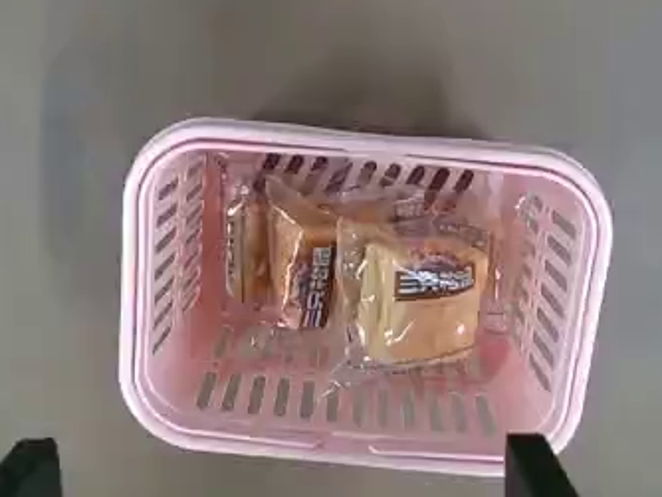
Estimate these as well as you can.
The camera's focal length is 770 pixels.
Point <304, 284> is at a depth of 49.9 cm.
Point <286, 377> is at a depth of 54.2 cm.
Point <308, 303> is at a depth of 50.3 cm.
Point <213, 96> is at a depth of 56.1 cm.
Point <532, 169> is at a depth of 41.8 cm.
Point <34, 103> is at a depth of 56.7 cm.
